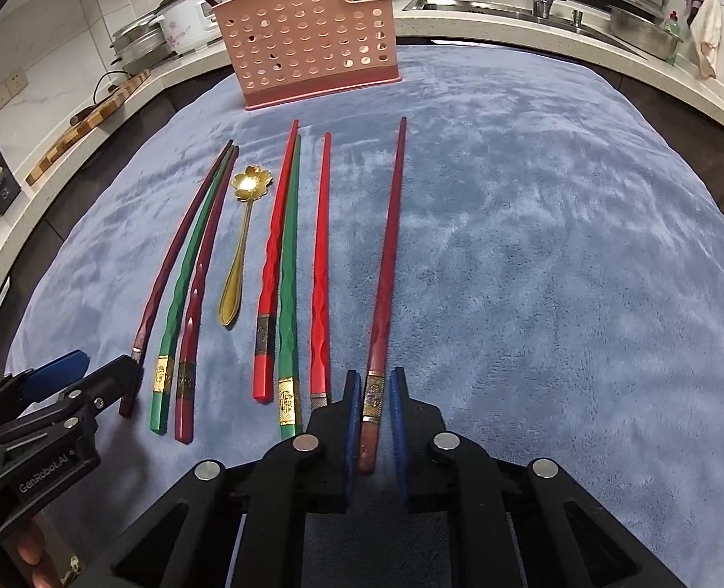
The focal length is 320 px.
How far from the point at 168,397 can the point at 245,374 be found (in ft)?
0.149

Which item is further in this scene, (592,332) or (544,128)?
(544,128)

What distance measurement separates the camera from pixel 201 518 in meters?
0.050

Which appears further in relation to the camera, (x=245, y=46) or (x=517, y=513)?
(x=245, y=46)

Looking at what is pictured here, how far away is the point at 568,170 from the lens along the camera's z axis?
0.175 m

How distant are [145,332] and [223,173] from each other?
140mm

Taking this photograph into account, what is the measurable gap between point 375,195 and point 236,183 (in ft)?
0.327

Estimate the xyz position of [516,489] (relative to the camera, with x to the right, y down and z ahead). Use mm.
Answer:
(38, 49, 62)

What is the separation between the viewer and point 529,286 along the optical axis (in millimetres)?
135

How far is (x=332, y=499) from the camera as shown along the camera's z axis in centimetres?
6.4

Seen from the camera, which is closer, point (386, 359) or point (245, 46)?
point (386, 359)

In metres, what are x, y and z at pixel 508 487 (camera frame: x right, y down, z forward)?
(0.036, 0.048, 0.063)

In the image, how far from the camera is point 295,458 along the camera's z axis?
0.070 m

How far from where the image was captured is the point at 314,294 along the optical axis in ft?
0.492

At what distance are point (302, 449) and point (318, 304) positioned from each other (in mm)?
79

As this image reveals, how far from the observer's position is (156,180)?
25.9cm

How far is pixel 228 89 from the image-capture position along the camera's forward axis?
1.363ft

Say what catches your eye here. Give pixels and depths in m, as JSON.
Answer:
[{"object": "blue cloth", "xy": [554, 265], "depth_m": 0.138}, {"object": "pink perforated utensil holder", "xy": [312, 40], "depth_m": 0.252}, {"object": "gold flower-bowled spoon", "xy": [242, 244], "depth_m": 0.182}]
